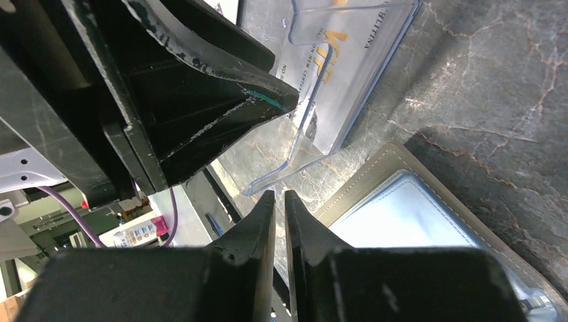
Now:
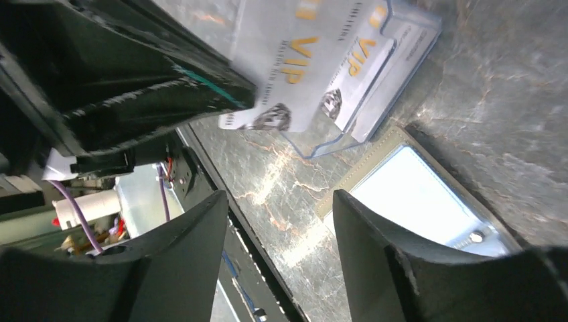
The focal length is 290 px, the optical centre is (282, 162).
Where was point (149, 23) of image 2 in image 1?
moved
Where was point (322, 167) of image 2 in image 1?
[310, 175]
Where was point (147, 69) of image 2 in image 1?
moved
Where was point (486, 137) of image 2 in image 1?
[539, 168]
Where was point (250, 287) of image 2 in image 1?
hidden
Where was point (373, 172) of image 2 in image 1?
[365, 202]
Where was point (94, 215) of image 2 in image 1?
hidden
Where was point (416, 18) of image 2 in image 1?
out of view
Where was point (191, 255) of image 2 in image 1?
on the gripper
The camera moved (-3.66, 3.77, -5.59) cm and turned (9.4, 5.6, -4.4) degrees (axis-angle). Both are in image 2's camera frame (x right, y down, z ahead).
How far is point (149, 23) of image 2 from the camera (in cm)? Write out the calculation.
Same point in image 1: it moved, so can't triangulate
Depth by eye ~ 10.5 cm
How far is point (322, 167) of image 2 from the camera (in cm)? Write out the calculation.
Same point in image 1: (310, 175)
Lens distortion: small
Corrected for the turn = (310, 175) rotated by (-9.4, -5.6, 4.4) degrees = (279, 224)
Shift in y = 224 - 167 = 57 px
Pixels from centre = 224 - 162 = 62 px
Depth = (focal length * move down - pixels from centre * move ahead) / shift = (290 * 3.77 - 62 * (-5.59)) / 57 = (1093.3 - (-346.58)) / 57 = 1439.88 / 57 = 25.3 cm
